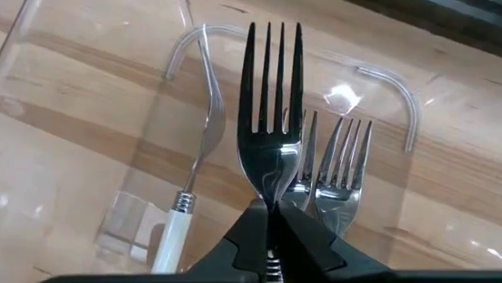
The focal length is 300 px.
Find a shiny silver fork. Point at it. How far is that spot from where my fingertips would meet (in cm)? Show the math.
Where the fingertips would meet: at (275, 210), depth ≈ 10.9 cm
Shiny silver fork: at (338, 192), depth ≈ 14.9 cm
Forward = object depth - fingertip depth = 14.9 - 10.9 = 4.0 cm
Right of the fingertips ≈ 3.6 cm
Down from the fingertips ≈ -0.2 cm
Distance = √(forward² + right² + down²) = √(4.0² + 3.6² + (-0.2)²) = 5.4 cm
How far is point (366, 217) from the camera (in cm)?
15.3
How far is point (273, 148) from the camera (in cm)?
12.1
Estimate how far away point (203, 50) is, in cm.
16.5
